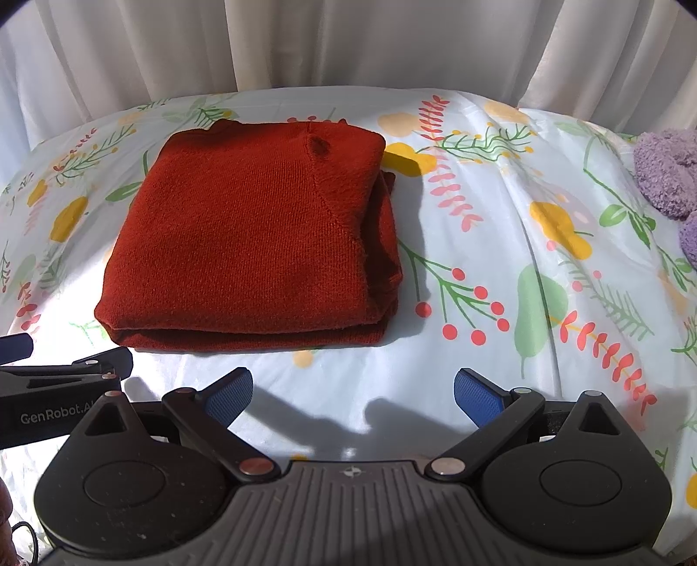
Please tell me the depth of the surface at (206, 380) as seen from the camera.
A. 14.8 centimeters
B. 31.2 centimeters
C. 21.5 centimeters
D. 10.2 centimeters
C.
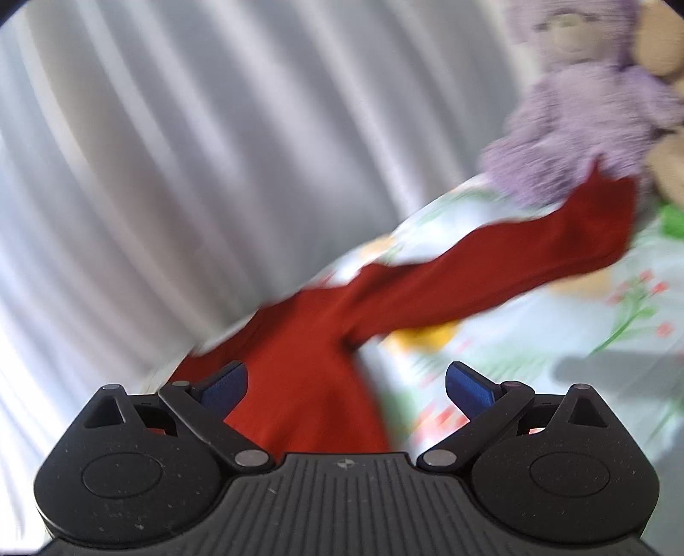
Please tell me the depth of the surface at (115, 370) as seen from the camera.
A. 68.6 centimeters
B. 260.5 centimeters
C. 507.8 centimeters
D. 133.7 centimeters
A.
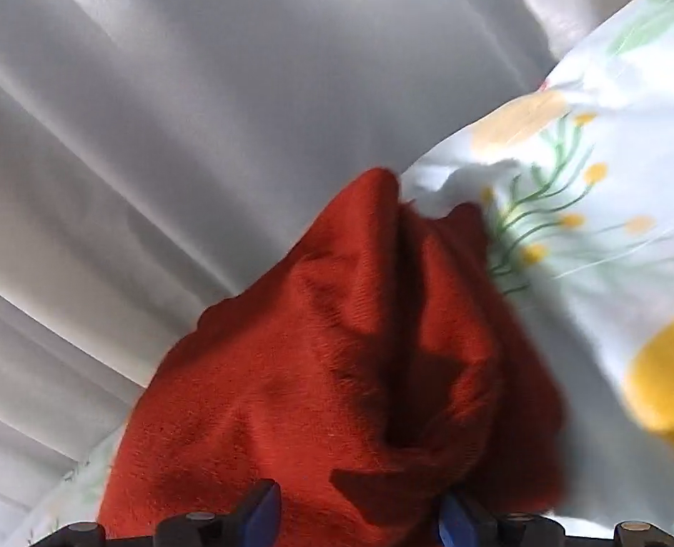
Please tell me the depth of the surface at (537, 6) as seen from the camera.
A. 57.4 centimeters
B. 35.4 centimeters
B.
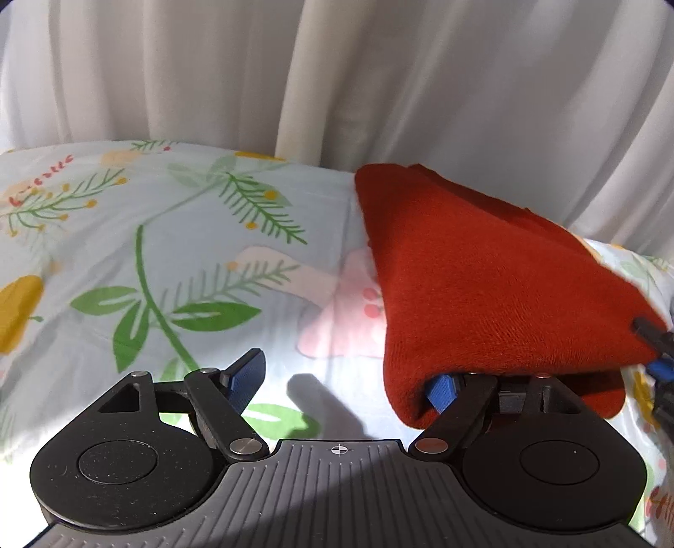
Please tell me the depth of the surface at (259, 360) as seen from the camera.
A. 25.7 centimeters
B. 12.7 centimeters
B.
